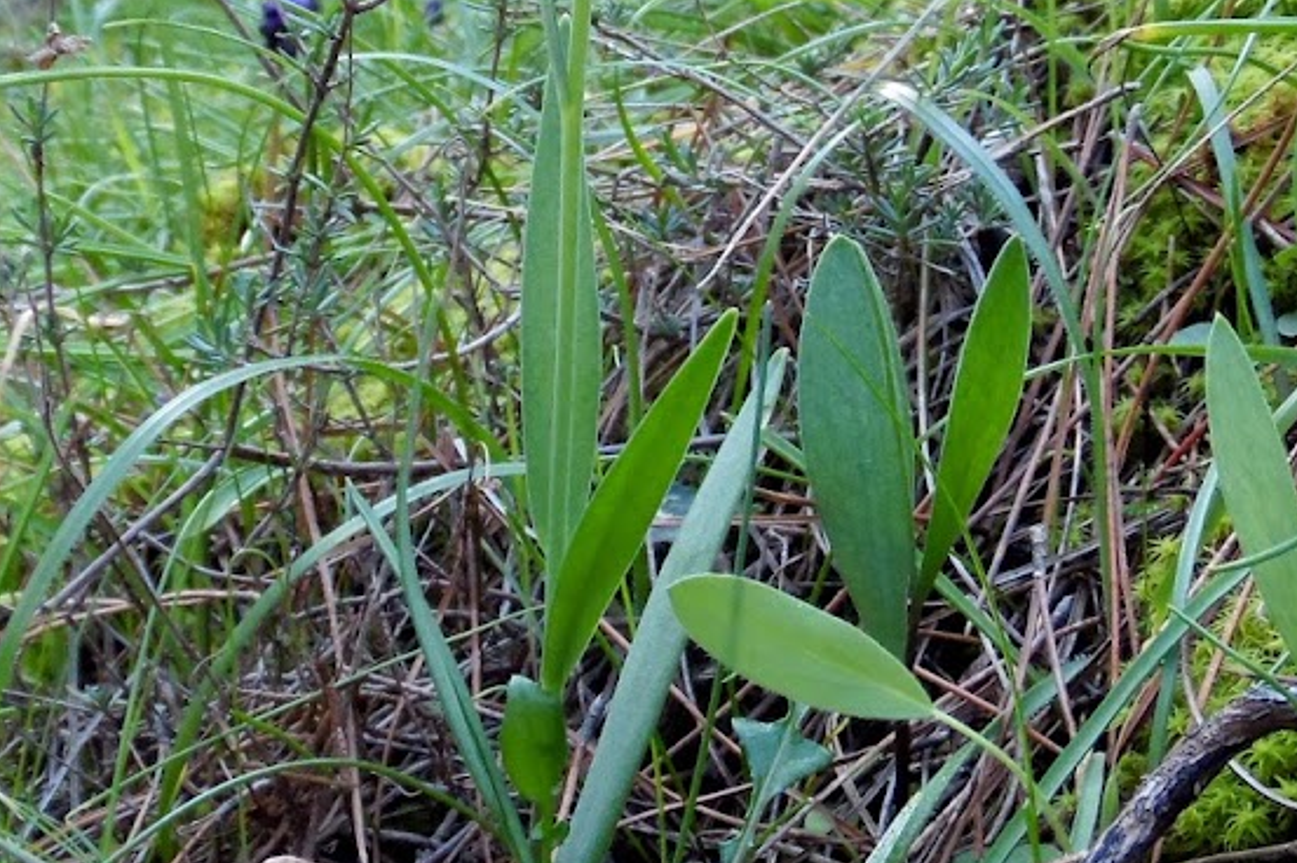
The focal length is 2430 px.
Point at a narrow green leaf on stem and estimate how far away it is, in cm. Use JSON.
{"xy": [657, 650], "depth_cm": 28.7}
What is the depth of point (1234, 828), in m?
0.29
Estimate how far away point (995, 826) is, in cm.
30.0
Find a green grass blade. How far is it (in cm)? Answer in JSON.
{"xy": [31, 620], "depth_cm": 28.5}
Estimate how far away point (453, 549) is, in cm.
35.3
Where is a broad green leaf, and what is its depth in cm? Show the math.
Position in the image: (559, 331)
Edges: (552, 573), (559, 69)
Size in the image = √((559 − 552)² + (573 − 69)²) = 504 px
True size ≈ 6.2 cm
Depth = focal length × true size ÷ size in the image = 2430 × 6.2 ÷ 504 = 29.9 cm
